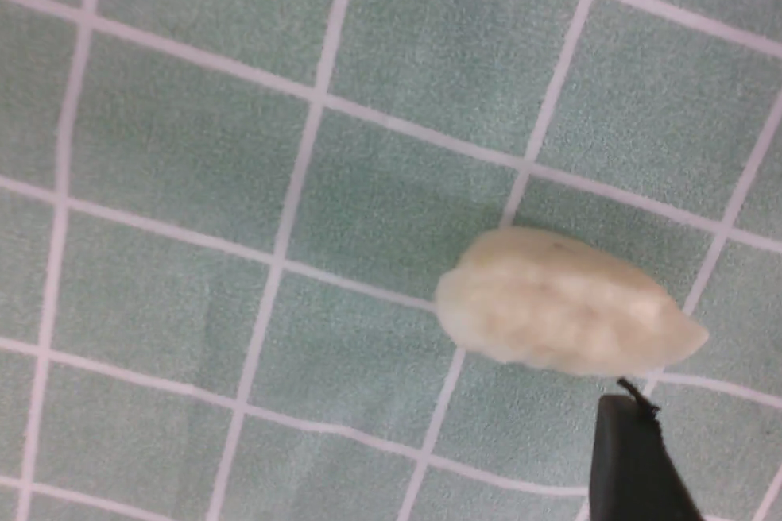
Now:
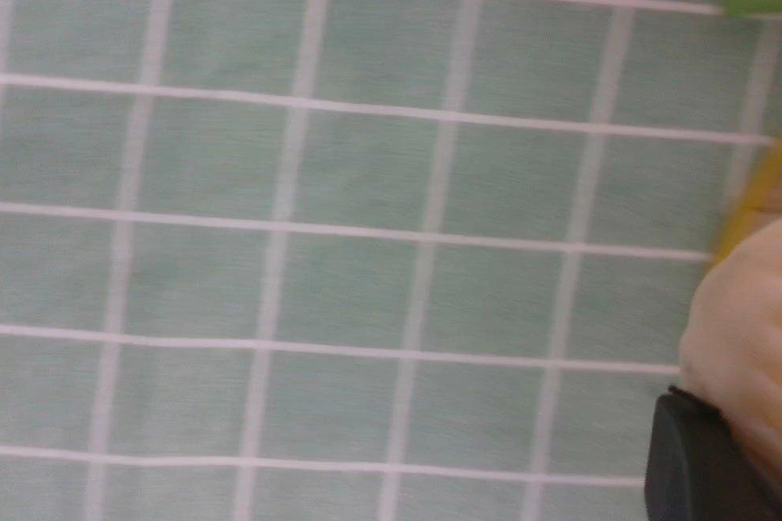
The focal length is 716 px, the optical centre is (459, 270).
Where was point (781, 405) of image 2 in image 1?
moved
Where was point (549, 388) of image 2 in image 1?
out of view
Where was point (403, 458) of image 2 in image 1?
[670, 357]
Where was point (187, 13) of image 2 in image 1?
out of view
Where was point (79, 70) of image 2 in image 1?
out of view
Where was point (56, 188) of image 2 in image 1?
out of view
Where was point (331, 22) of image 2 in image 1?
out of view
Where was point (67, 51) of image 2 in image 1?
out of view
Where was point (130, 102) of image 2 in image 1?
out of view
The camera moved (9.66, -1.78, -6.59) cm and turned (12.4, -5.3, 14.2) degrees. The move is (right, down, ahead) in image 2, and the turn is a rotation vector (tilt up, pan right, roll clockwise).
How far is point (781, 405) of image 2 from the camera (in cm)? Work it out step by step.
In image 1: it moved, so can't triangulate
Depth by eye ≈ 10.1 cm
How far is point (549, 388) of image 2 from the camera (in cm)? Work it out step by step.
In image 1: out of view, so can't triangulate
Depth by eye ≈ 23.4 cm
